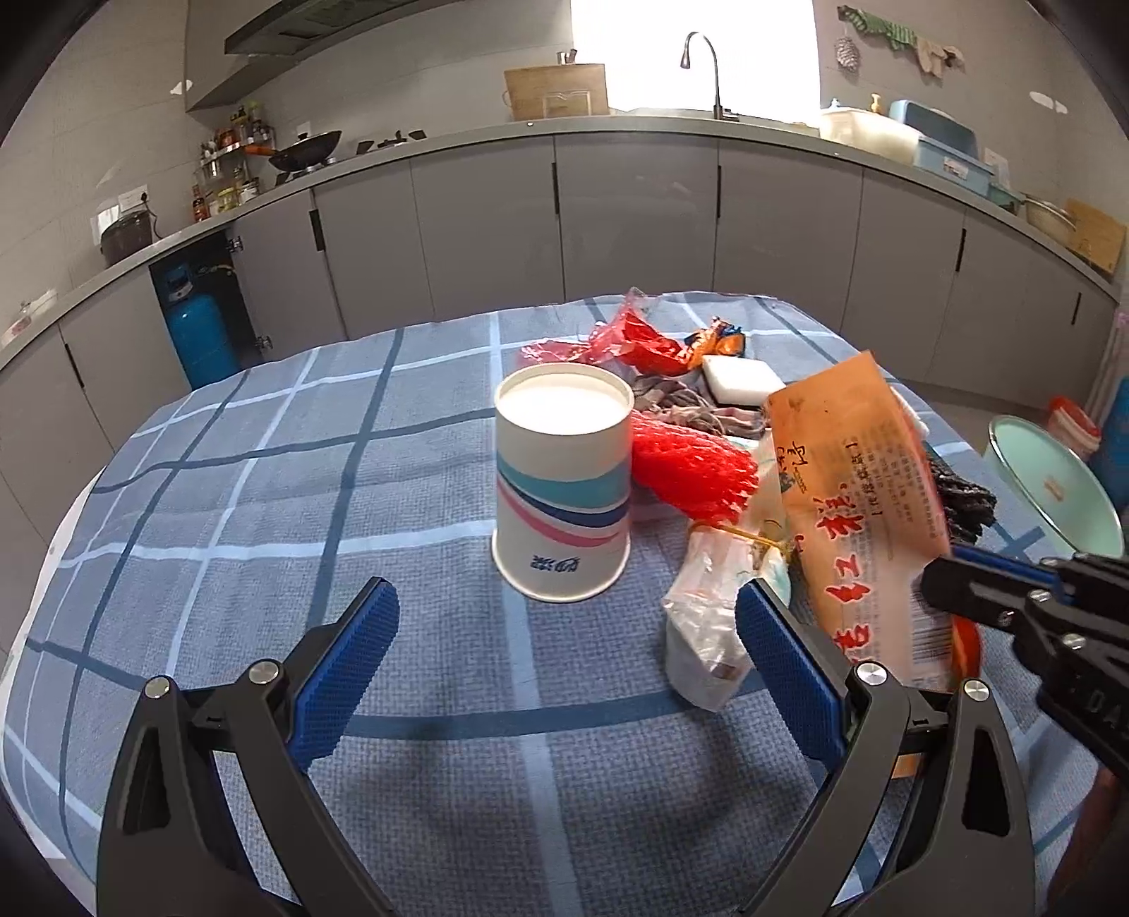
> What depth does the camera see the cup at [562, 480] at? [cm]
15.5
> What does the cup at [562, 480] measure across? [cm]
5.3
> what length is the cup at [562, 480]
[cm]
10.4
